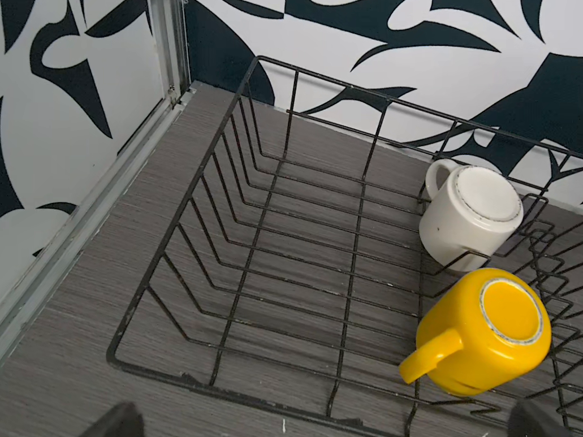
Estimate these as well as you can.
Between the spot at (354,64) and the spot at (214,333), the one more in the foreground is the spot at (214,333).
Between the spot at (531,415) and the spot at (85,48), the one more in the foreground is the spot at (531,415).
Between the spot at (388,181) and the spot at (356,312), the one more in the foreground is the spot at (356,312).
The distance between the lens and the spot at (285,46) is 52.5 centimetres.
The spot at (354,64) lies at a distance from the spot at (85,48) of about 32.5 centimetres.
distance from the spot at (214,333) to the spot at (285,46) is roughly 36.9 centimetres
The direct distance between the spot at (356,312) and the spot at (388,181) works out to 19.9 centimetres.
